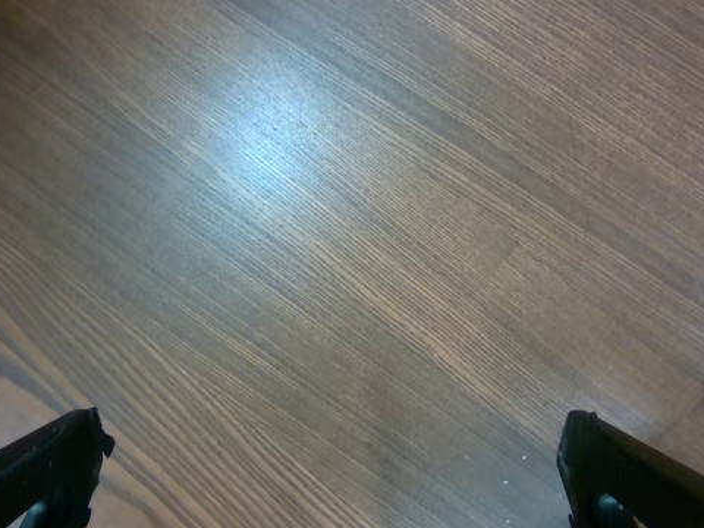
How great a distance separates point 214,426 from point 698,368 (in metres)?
0.344

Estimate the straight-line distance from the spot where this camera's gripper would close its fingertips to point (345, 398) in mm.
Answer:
257

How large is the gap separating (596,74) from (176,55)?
0.973 feet

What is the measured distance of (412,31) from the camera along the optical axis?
13.16 inches

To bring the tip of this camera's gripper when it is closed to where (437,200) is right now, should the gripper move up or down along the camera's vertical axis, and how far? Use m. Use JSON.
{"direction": "up", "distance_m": 0.079}

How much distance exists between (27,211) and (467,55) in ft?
1.135

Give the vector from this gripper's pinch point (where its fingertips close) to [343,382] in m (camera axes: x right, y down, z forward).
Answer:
(-0.002, 0.051, 0.249)

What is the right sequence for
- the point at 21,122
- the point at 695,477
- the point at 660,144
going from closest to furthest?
the point at 695,477 < the point at 660,144 < the point at 21,122

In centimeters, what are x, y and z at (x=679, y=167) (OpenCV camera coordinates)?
(22.2, -6.5, 32.8)

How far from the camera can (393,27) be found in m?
0.335

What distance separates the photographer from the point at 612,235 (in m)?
0.332

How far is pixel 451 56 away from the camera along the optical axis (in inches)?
13.12

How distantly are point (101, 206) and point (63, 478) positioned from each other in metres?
0.313

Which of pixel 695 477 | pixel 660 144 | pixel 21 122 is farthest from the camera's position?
pixel 21 122

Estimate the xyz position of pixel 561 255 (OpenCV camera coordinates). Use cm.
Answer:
(14.4, -0.6, 33.4)

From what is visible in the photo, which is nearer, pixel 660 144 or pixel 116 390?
pixel 660 144

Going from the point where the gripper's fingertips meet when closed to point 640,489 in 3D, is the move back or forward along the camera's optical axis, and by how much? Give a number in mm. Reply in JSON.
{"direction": "back", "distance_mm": 22}

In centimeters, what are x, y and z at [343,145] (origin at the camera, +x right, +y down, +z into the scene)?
(-0.6, -8.4, 33.9)

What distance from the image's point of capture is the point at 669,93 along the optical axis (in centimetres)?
32.7

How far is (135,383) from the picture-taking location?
0.352m

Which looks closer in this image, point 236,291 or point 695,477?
point 695,477

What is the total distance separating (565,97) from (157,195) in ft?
0.976

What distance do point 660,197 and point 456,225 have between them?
0.138 m

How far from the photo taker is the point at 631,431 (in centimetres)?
33.5

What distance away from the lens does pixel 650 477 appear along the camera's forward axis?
0.231 feet

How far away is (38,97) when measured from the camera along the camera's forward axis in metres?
0.350
